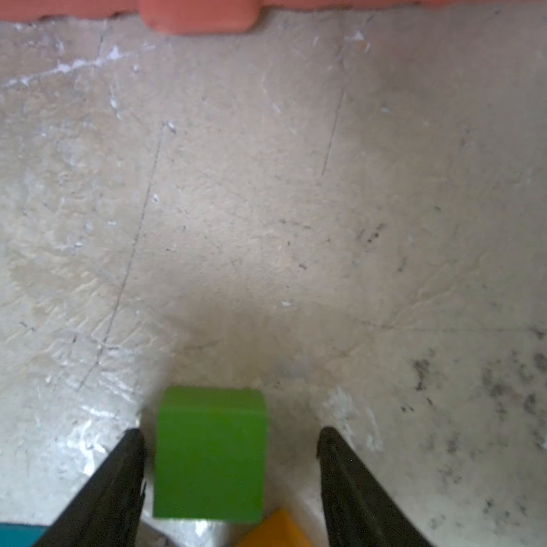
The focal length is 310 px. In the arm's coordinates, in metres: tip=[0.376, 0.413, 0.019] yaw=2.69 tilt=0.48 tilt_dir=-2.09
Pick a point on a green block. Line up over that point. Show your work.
Green block: pixel (211, 436)
Going straight down, the gripper lands at: (227, 447)
Error right in the image ~ -0.005 m
Error up in the image ~ 0.008 m
Image right, in the arm's axes = (cos(yaw), sin(yaw)) = (cos(2.69), sin(2.69)) = (-0.900, 0.436)
Image up, in the arm's axes = (-sin(yaw), cos(yaw)) = (-0.436, -0.900)
Move = error right * image right + error up * image up = -0.005 * (-0.900, 0.436) + 0.008 * (-0.436, -0.900) = (0.001, -0.009) m
New position = tip + move = (0.376, 0.413) + (0.001, -0.009) = (0.377, 0.404) m
Length of the move = sqrt(0.001**2 + (-0.009)**2) = 0.009 m
Lined up already (within 0.02 m)? 0.009 < 0.02, so yes
